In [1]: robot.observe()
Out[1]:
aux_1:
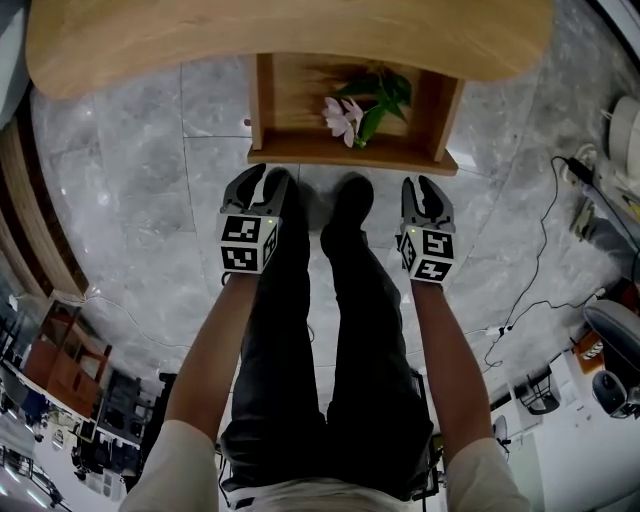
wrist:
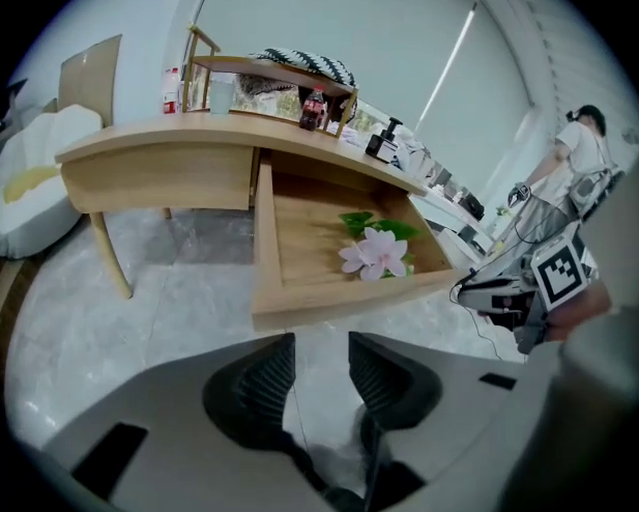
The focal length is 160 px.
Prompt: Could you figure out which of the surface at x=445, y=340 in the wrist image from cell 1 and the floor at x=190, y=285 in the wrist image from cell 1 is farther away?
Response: Of the two, the surface at x=445, y=340 in the wrist image from cell 1 and the floor at x=190, y=285 in the wrist image from cell 1, the farther is the surface at x=445, y=340 in the wrist image from cell 1.

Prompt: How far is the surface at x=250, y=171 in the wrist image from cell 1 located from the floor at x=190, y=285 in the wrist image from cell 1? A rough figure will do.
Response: A string stretched from the surface at x=250, y=171 in the wrist image from cell 1 to the floor at x=190, y=285 in the wrist image from cell 1 would measure 0.44 m.

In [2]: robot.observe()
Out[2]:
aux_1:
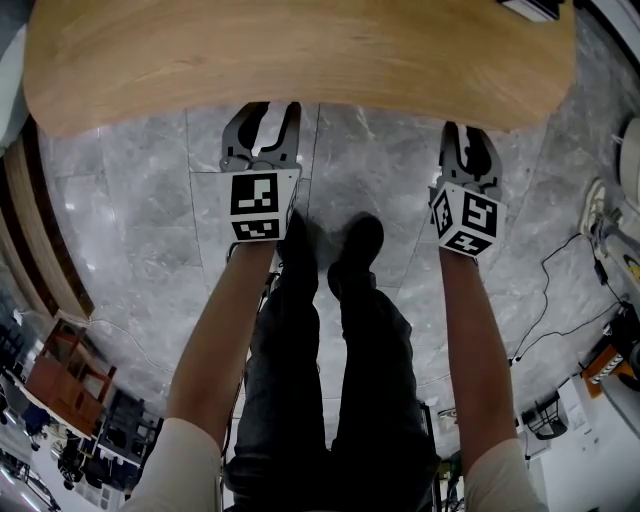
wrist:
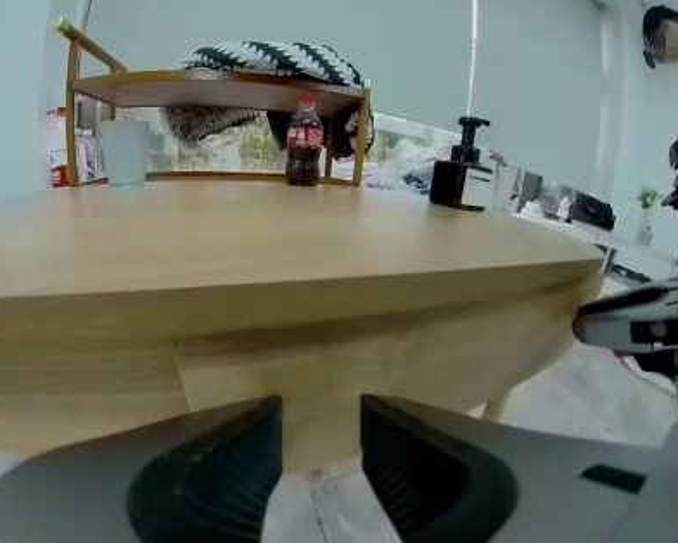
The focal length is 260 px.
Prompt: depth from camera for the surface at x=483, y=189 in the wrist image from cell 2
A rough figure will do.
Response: Looking through the camera, the surface at x=483, y=189 in the wrist image from cell 2 is about 0.36 m away.

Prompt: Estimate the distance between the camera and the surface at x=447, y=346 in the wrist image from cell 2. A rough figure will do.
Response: The image puts the surface at x=447, y=346 in the wrist image from cell 2 at a depth of 0.12 m.

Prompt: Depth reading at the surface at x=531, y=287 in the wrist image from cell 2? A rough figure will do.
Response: The image puts the surface at x=531, y=287 in the wrist image from cell 2 at a depth of 0.14 m.

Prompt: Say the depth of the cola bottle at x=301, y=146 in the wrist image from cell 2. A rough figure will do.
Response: The camera is separated from the cola bottle at x=301, y=146 in the wrist image from cell 2 by 0.41 m.

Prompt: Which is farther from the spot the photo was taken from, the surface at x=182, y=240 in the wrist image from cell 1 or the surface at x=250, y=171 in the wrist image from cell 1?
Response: Given the surface at x=182, y=240 in the wrist image from cell 1 and the surface at x=250, y=171 in the wrist image from cell 1, the farther one from the lens is the surface at x=182, y=240 in the wrist image from cell 1.

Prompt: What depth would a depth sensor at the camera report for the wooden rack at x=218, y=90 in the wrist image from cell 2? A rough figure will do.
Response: The wooden rack at x=218, y=90 in the wrist image from cell 2 is at a depth of 0.49 m.

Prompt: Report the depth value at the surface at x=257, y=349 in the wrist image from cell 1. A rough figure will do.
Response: The surface at x=257, y=349 in the wrist image from cell 1 has a depth from the camera of 0.07 m.

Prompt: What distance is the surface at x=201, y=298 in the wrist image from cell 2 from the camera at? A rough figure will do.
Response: The camera is separated from the surface at x=201, y=298 in the wrist image from cell 2 by 0.06 m.

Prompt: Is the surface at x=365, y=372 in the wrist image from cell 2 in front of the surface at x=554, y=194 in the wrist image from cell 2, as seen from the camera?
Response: yep

